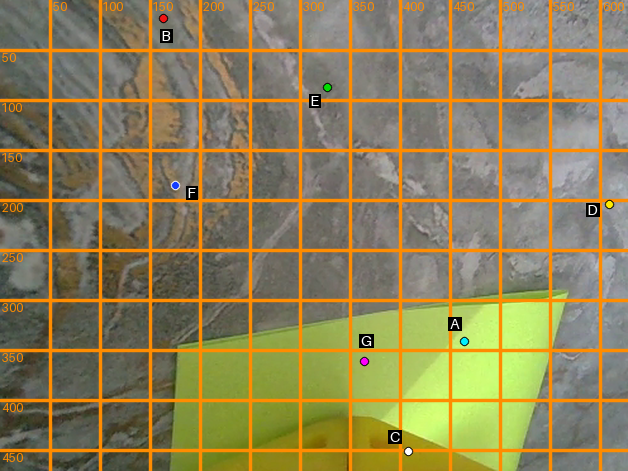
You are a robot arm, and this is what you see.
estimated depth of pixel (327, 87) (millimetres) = 71
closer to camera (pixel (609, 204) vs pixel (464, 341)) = pixel (464, 341)
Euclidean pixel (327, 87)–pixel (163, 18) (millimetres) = 23
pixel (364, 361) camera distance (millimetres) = 89
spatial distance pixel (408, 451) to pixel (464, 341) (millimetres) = 36
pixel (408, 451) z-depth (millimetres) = 73
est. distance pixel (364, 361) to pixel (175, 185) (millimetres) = 47
